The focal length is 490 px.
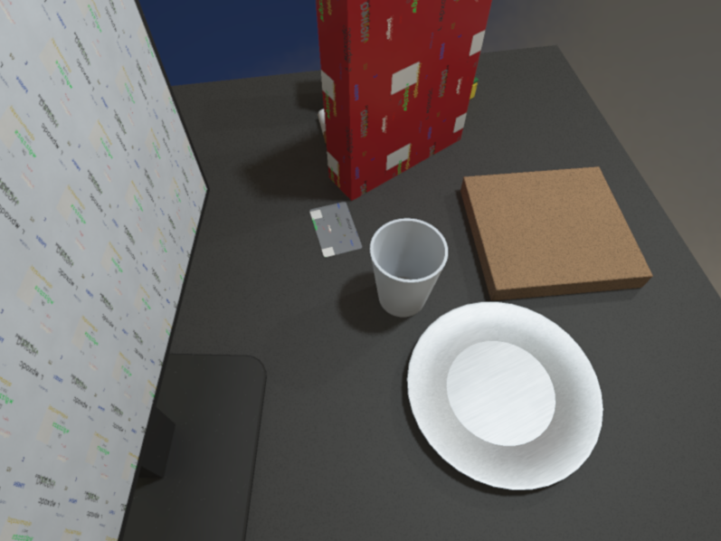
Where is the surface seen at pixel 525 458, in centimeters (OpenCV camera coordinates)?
(17.2, 19.7, 51.8)

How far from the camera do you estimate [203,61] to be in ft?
6.35

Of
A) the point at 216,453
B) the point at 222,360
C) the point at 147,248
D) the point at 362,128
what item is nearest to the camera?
the point at 147,248

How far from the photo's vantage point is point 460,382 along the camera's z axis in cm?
56.9

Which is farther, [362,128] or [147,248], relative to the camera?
[362,128]

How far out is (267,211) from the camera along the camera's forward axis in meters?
0.71

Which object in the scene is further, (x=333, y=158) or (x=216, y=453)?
(x=333, y=158)

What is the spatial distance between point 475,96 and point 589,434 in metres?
0.57

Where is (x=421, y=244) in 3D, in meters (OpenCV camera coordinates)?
(0.072, -0.031, 0.590)

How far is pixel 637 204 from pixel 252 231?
55.4cm

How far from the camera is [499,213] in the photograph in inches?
26.40

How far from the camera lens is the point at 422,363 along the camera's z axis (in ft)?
1.87

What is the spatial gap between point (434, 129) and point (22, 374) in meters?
0.60

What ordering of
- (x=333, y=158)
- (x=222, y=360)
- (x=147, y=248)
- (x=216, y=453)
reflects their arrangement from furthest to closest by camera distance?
(x=333, y=158), (x=222, y=360), (x=216, y=453), (x=147, y=248)

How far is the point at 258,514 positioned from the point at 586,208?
0.56 meters

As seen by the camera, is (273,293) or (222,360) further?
(273,293)

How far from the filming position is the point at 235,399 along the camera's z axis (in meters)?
0.55

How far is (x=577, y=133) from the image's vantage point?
79.6 cm

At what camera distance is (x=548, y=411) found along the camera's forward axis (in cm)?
55.1

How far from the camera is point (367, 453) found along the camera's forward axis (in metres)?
0.53

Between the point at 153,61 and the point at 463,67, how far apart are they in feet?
1.31

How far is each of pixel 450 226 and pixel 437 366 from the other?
21.5 centimetres

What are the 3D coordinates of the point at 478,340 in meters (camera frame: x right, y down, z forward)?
(0.141, 0.084, 0.595)
